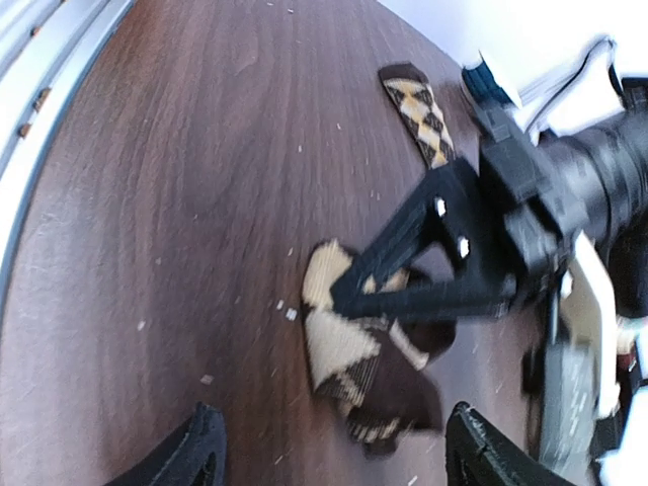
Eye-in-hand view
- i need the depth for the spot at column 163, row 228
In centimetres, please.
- 13.7 centimetres
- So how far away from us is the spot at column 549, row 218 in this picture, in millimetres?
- 99 millimetres
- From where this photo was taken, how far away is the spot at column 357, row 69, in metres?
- 0.295 metres
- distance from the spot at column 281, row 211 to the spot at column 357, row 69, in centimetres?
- 19.3 centimetres
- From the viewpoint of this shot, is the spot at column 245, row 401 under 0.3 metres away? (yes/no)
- yes
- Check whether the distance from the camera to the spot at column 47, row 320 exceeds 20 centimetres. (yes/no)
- no
